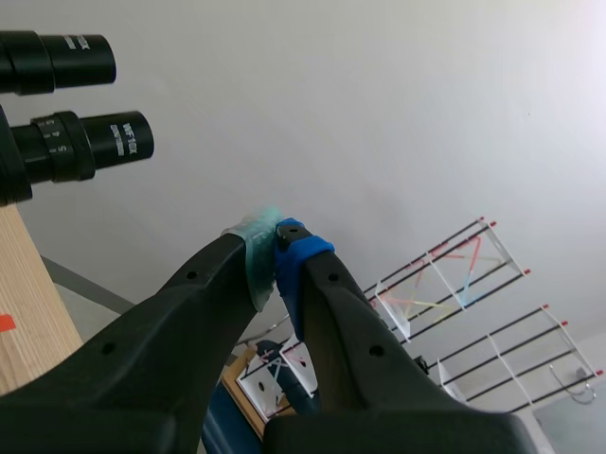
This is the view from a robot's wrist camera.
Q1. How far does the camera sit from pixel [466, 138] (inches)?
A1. 44 inches

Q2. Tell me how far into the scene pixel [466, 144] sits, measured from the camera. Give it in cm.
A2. 114 centimetres

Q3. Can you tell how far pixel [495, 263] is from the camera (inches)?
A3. 42 inches

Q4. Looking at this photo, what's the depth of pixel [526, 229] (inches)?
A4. 52 inches

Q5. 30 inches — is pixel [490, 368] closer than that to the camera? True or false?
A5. false

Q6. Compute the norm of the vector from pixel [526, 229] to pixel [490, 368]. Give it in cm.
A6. 51 centimetres

